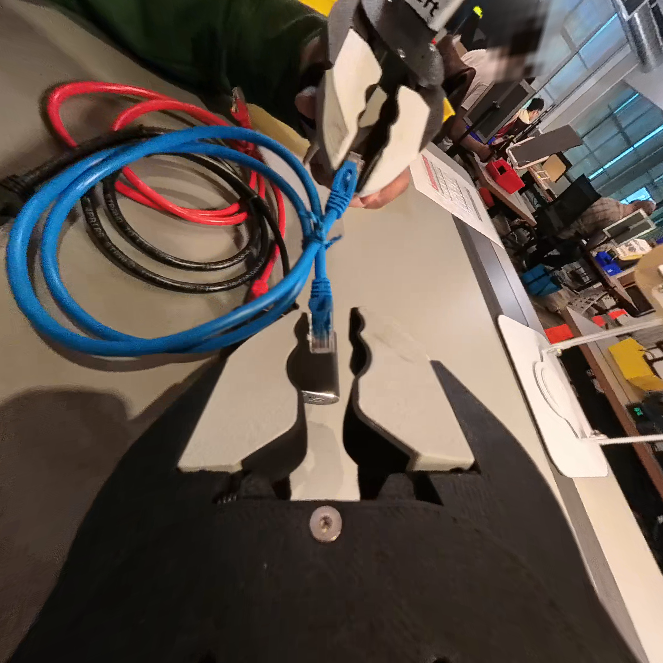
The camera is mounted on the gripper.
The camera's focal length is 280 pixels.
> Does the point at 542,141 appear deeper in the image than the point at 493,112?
Yes
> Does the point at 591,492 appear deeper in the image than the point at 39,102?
Yes
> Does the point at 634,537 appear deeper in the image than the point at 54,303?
Yes
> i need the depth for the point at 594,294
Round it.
335 cm
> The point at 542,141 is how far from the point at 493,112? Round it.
110 cm
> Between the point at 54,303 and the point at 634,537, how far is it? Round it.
63 cm
